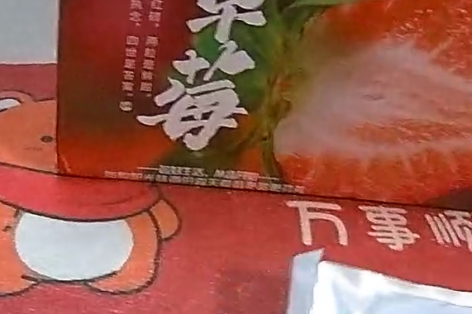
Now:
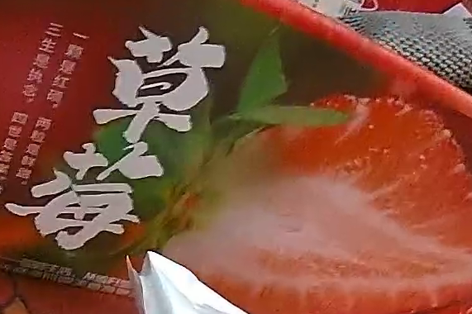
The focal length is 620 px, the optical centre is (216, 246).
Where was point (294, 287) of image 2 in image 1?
[397, 156]
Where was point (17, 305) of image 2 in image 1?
[162, 204]
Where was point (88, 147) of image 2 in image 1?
[191, 53]
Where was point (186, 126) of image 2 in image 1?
[261, 21]
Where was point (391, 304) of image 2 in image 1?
out of view
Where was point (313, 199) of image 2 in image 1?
[384, 66]
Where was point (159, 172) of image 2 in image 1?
[251, 64]
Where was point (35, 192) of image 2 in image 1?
[158, 102]
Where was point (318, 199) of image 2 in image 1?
[388, 65]
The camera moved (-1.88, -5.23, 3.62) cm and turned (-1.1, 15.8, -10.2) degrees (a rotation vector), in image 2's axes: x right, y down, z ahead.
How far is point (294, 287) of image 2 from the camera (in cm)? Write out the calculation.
Same point in image 1: (397, 156)
Lens distortion: too large to triangulate
Depth: about 23.8 cm
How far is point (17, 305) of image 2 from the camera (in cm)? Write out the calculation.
Same point in image 1: (162, 204)
Lens distortion: too large to triangulate
Depth: about 20.6 cm
